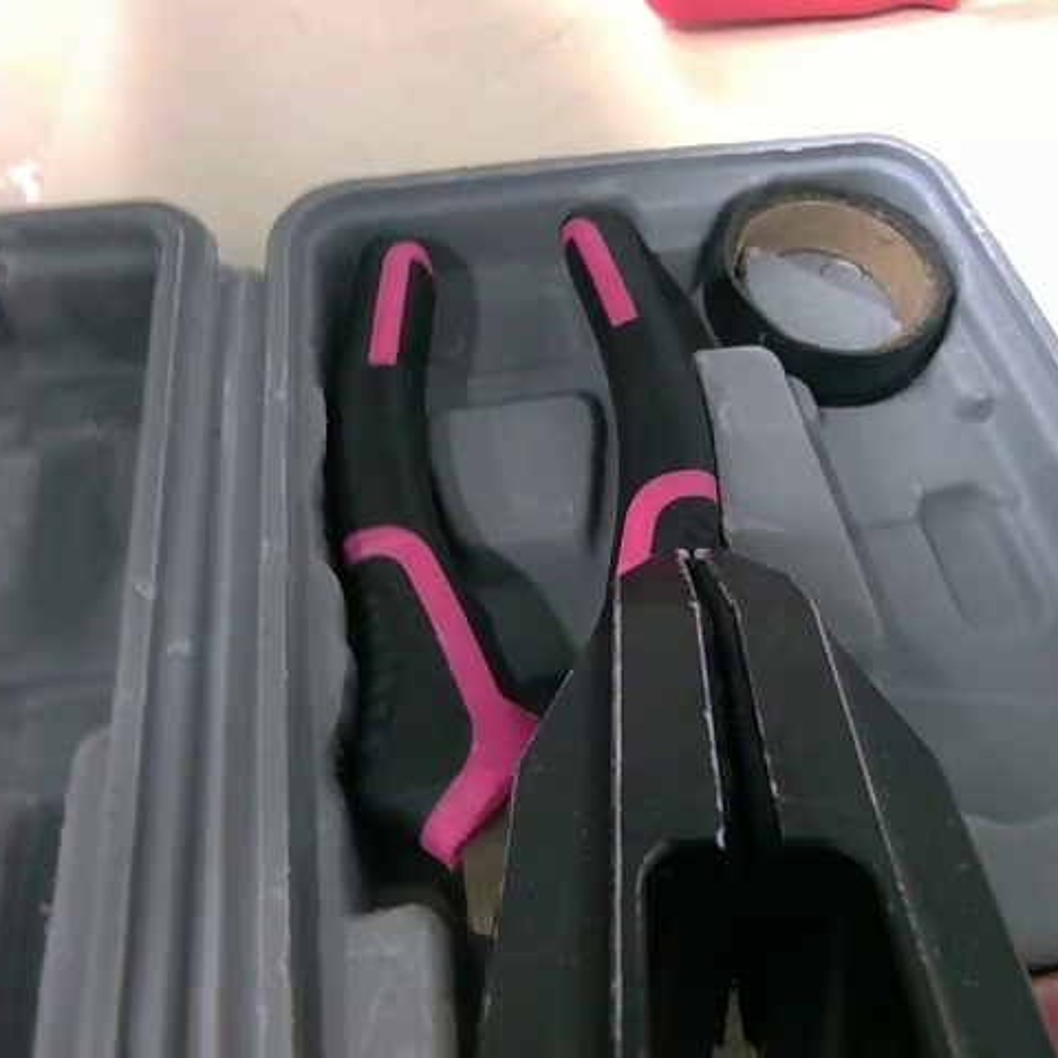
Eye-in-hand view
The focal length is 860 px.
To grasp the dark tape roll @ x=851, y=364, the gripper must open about 4 centimeters.
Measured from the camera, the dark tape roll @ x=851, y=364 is 13 centimeters away.
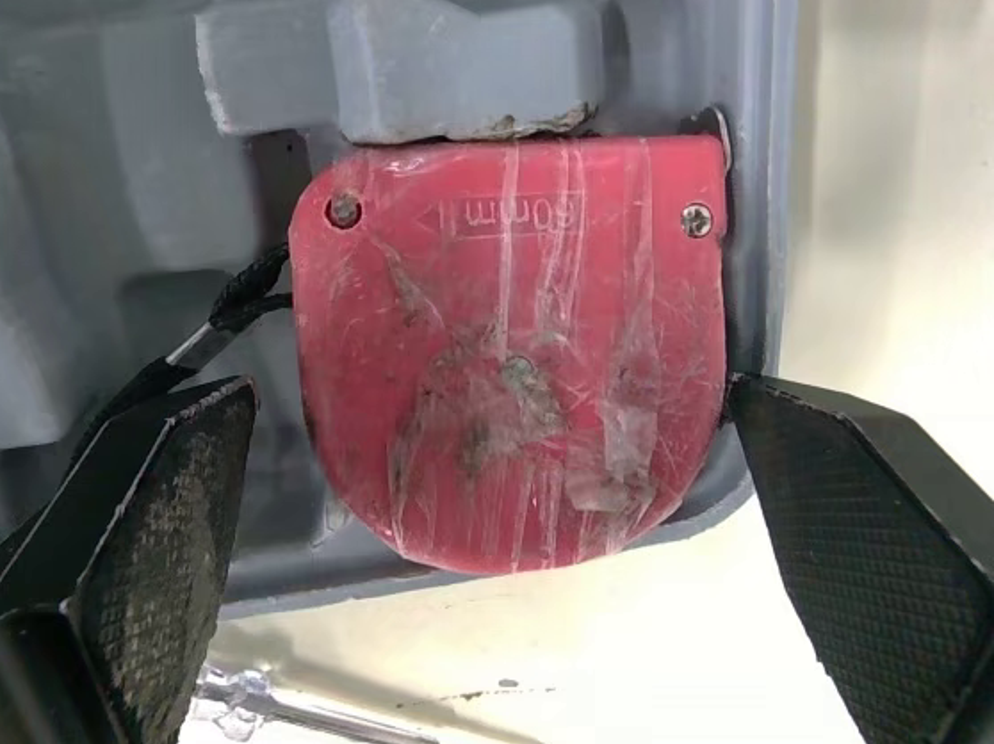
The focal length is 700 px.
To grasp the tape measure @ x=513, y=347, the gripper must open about 6 centimeters.
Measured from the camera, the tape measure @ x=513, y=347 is 9 centimeters away.
